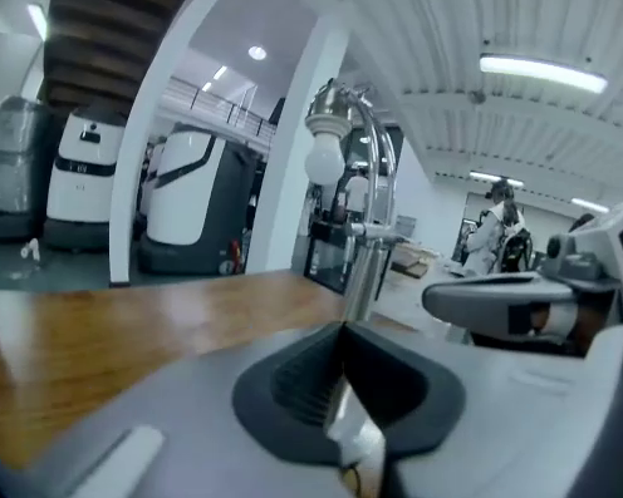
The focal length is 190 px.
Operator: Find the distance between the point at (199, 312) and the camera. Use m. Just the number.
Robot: 0.341
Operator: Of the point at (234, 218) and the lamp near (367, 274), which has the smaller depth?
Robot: lamp near (367, 274)
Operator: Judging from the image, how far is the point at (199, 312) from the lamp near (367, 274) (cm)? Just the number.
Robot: 33.8
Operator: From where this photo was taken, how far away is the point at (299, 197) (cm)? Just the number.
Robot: 118.6
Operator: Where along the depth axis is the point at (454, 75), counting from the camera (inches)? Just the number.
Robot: 46.5
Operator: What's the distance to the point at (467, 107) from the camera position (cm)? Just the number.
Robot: 138.7
